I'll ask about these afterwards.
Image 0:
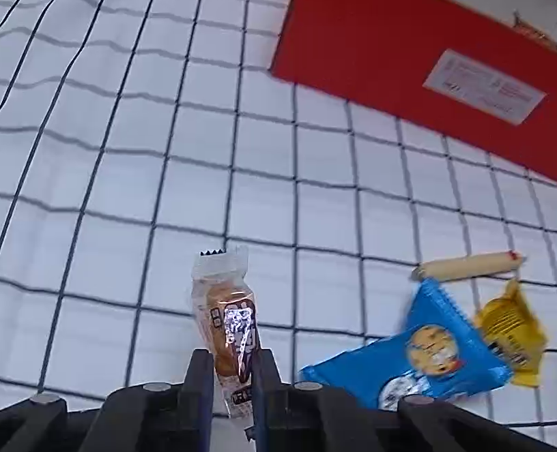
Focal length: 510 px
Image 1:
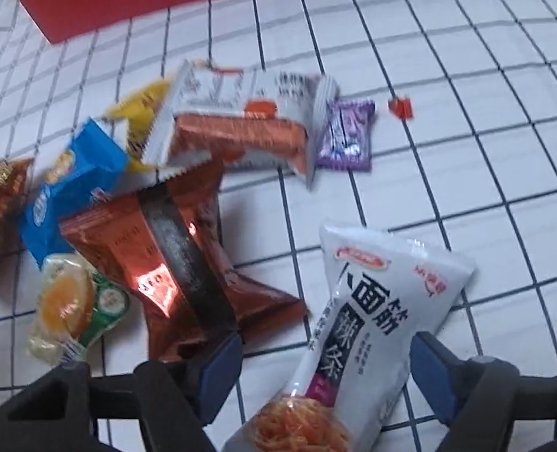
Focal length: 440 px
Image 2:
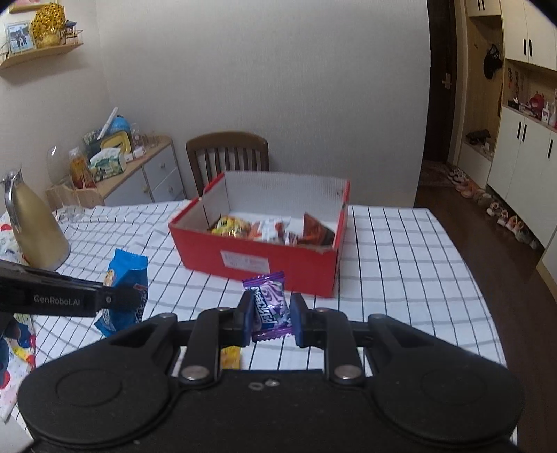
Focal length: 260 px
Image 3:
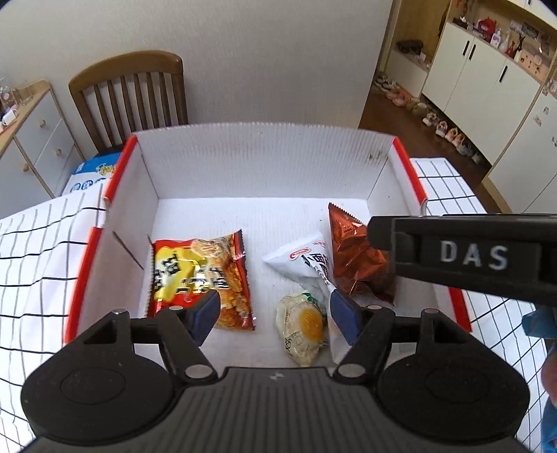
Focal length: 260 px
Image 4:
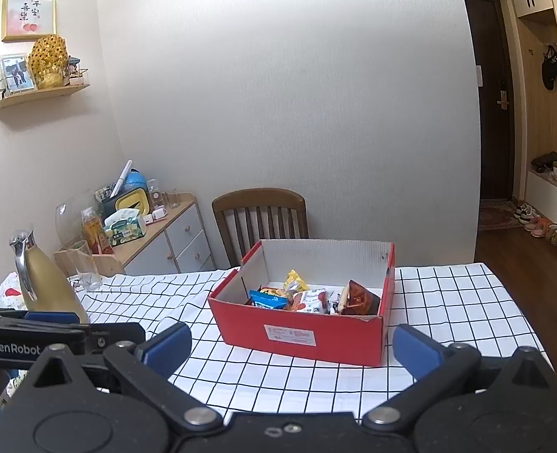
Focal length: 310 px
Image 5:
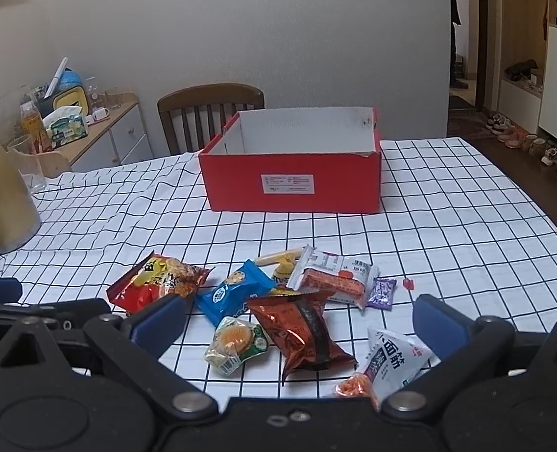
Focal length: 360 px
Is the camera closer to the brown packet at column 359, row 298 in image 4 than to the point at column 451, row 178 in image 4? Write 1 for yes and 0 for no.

1

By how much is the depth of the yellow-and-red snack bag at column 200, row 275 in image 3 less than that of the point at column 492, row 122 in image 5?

235.2 centimeters

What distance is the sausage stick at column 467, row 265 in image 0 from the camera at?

29.4 centimeters

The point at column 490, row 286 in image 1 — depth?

19.4 centimeters

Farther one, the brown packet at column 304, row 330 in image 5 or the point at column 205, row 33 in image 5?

the point at column 205, row 33 in image 5

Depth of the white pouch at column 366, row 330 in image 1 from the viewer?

16.7 centimeters

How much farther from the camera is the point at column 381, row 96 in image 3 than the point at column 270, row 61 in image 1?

183.8 centimeters

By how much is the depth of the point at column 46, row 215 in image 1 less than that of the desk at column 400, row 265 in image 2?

20.1 centimeters

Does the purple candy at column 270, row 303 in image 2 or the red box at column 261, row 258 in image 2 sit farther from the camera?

the red box

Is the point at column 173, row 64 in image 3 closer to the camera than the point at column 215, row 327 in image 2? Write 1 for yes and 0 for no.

0

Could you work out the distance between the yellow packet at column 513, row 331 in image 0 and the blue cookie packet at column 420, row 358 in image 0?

6.2 centimeters

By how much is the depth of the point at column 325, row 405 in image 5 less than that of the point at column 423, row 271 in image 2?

36.5 centimeters

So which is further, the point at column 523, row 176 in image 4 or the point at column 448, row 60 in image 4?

the point at column 523, row 176 in image 4

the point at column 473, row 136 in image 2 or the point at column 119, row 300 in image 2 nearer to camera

the point at column 119, row 300 in image 2

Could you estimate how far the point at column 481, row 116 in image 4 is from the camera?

234.1 centimeters

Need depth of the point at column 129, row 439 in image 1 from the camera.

20.0 centimeters

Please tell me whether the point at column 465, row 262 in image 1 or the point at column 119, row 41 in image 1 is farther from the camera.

the point at column 119, row 41 in image 1

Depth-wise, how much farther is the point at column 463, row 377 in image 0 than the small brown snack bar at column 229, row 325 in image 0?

7.8 centimeters

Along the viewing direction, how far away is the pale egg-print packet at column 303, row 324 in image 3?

21.1 centimeters

